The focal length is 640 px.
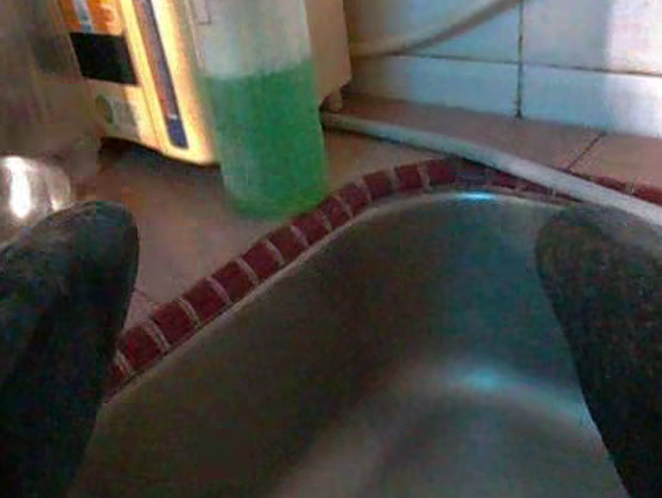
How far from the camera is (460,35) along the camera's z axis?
0.434m

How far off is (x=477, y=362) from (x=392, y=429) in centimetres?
6.8

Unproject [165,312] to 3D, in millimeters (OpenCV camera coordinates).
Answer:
(-78, 29, 296)

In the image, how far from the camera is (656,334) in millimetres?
73

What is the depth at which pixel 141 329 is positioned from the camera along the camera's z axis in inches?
11.32

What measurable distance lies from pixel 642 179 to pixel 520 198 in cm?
6.4

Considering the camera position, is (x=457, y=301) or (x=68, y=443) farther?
(x=457, y=301)

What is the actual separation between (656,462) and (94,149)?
41.6 centimetres

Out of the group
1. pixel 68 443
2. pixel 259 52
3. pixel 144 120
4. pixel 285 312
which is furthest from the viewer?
pixel 144 120

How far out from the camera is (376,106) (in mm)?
479

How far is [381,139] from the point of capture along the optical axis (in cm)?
42.9

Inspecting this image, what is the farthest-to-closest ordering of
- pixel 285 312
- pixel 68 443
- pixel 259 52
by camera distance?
pixel 285 312 → pixel 259 52 → pixel 68 443

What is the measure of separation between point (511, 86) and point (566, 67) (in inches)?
1.55

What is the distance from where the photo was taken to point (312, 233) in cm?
35.3

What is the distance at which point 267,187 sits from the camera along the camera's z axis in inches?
13.67

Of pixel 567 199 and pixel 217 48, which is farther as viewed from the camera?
pixel 567 199

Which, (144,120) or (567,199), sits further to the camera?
(144,120)

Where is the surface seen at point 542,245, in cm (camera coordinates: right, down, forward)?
(3.3, -0.1, 10.1)

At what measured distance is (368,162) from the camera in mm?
402

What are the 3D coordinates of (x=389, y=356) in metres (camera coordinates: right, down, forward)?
(0.037, 0.067, 0.410)

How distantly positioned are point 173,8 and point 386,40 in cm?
19.0

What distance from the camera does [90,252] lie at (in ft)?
0.267

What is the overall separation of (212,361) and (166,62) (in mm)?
170
